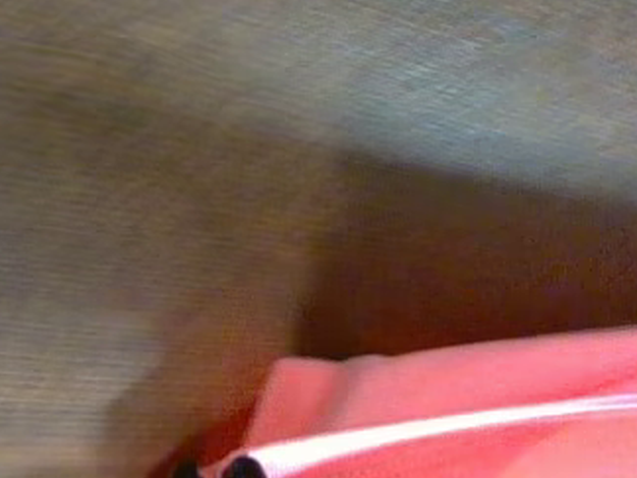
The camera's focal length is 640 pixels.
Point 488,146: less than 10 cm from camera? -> no
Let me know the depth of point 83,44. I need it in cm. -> Depth: 10.8 cm.
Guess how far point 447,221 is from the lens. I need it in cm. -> It's roughly 15.8 cm from the lens.
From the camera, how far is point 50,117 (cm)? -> Around 11.1 cm.
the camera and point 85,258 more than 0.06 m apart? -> yes
